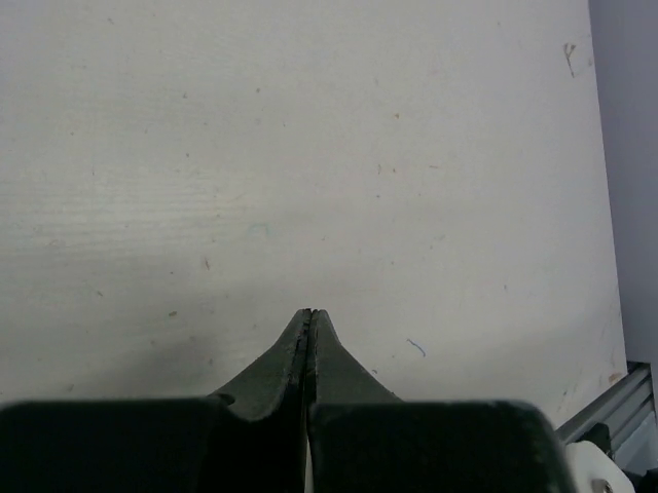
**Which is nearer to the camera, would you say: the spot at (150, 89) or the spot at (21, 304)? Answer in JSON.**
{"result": "spot at (21, 304)"}

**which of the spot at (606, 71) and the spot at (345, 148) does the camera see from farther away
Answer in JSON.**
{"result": "spot at (606, 71)"}

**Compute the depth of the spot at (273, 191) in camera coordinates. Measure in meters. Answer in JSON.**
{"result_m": 0.233}

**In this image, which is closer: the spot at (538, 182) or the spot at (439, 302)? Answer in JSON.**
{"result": "spot at (439, 302)"}

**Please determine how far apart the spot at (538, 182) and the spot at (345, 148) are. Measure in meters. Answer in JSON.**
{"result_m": 0.275}

